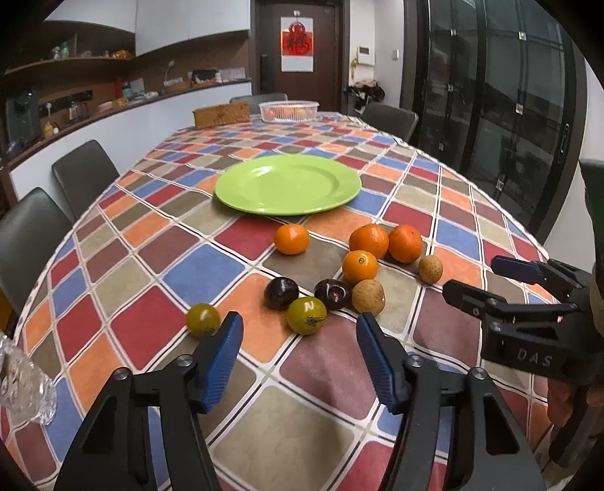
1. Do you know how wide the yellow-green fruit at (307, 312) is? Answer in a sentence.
The physical width of the yellow-green fruit at (307, 312) comes out to 2.8cm.
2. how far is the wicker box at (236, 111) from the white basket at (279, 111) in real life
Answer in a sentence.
The distance from the white basket at (279, 111) to the wicker box at (236, 111) is 21.1cm.
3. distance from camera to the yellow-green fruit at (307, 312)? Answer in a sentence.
The scene depth at the yellow-green fruit at (307, 312) is 15.7cm.
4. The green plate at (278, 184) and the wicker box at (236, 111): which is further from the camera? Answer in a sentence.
Between the green plate at (278, 184) and the wicker box at (236, 111), the one lying at greater depth is the wicker box.
